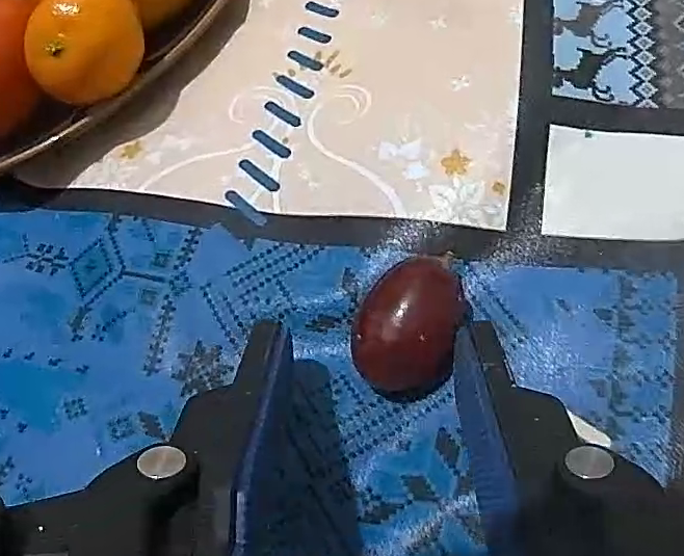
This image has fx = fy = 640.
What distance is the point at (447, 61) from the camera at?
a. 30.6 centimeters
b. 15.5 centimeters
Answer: b.
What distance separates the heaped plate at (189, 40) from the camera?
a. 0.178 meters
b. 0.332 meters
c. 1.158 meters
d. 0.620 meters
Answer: a.
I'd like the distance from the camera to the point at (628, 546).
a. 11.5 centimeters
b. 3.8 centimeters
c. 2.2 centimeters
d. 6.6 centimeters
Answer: d.
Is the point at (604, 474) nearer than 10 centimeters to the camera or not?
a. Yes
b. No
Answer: a.
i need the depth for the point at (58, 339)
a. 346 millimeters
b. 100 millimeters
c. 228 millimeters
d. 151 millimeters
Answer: d.
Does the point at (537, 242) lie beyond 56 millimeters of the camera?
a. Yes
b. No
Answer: a.
